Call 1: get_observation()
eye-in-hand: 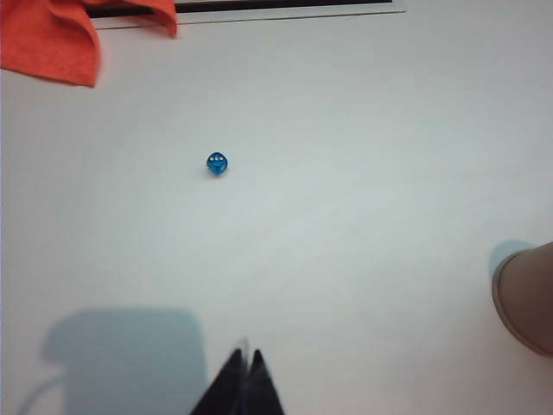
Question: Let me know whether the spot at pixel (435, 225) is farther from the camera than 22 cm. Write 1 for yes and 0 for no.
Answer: 1

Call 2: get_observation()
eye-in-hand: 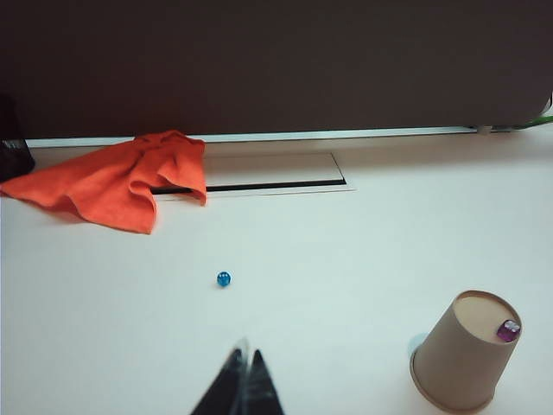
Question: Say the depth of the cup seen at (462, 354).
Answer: 31.2 cm

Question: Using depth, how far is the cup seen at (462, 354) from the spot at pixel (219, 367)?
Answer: 21.0 cm

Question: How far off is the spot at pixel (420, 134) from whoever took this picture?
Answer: 74.5 cm

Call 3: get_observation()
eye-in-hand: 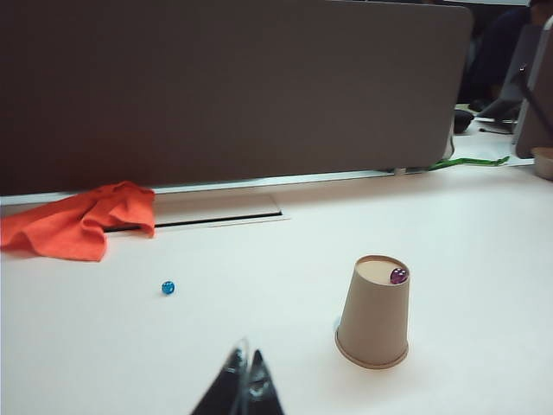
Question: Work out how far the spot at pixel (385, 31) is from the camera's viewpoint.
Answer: 71.8 cm

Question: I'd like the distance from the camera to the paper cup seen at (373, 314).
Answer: 37.2 cm

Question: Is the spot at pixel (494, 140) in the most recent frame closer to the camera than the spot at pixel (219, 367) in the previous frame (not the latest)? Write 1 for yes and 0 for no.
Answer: 0

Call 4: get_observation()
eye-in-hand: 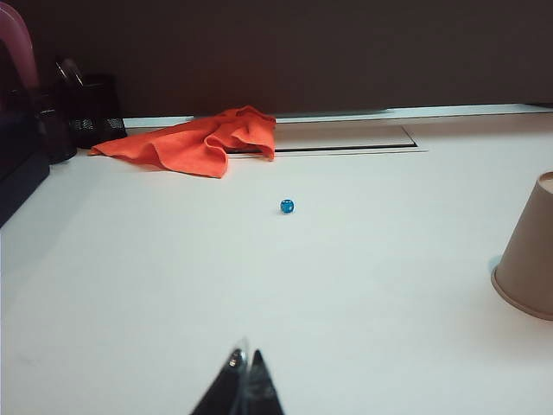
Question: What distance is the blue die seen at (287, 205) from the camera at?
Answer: 43.3 cm

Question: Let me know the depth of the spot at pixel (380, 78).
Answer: 65.7 cm

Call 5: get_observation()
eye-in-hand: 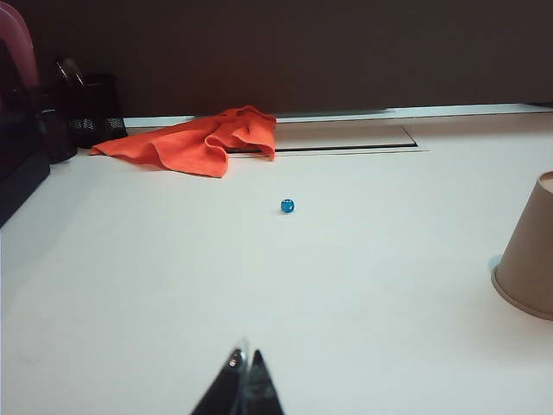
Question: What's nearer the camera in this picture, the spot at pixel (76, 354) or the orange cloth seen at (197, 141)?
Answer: The spot at pixel (76, 354)

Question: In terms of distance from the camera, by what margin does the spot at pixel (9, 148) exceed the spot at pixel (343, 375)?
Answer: 19.5 cm

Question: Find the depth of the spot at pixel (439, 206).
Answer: 43.8 cm

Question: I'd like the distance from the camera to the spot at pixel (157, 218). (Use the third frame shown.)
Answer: 66.0 cm

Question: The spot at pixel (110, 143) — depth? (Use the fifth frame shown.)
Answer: 60.3 cm

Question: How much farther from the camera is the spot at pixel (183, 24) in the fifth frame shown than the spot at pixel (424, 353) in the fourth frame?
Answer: 33.5 cm

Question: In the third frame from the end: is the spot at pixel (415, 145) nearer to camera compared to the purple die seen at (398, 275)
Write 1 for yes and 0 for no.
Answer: 0

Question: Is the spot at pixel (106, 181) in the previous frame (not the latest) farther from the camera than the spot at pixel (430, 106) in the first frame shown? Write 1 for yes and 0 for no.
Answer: 1

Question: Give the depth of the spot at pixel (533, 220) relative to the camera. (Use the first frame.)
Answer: 29.8 cm

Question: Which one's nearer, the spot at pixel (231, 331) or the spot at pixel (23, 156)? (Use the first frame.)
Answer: The spot at pixel (231, 331)

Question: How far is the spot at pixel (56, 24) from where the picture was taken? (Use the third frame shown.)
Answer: 56.8 cm

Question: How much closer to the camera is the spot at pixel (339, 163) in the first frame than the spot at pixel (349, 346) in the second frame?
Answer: 8.6 cm

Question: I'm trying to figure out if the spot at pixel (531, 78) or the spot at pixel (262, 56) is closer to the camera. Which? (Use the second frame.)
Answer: The spot at pixel (262, 56)

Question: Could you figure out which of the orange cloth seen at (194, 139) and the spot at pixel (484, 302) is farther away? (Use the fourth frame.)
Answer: The orange cloth seen at (194, 139)

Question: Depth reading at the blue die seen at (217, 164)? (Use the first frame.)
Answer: 28.0 cm

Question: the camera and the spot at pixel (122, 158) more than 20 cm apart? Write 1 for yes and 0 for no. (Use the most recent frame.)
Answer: 1

